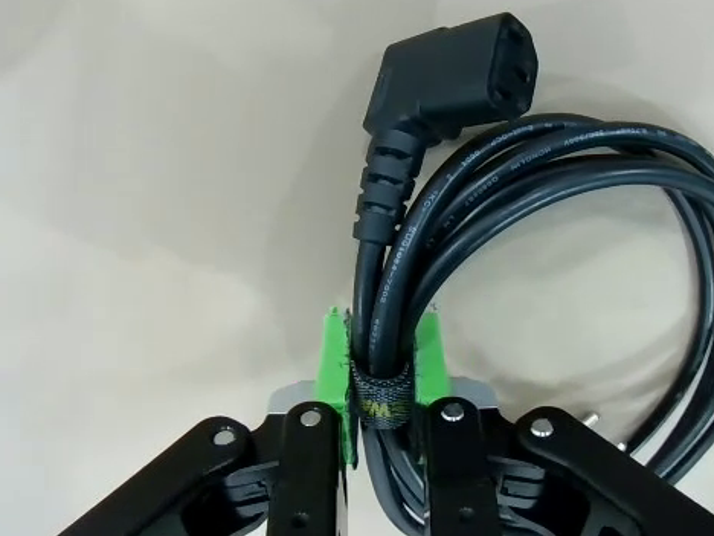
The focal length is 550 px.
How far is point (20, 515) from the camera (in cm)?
22.0
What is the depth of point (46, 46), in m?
0.140
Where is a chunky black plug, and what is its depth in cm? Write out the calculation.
Pixel: (444, 81)
Opposite edges: (363, 171), (517, 20)
Span in pixels = √((517 − 363)² + (171 − 20)²) = 216 px
True span ≈ 5.0 cm
Distance from the camera = focal length × true span ÷ span in pixels = 550 × 5.0 ÷ 216 = 12.7 cm
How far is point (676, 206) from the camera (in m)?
0.160
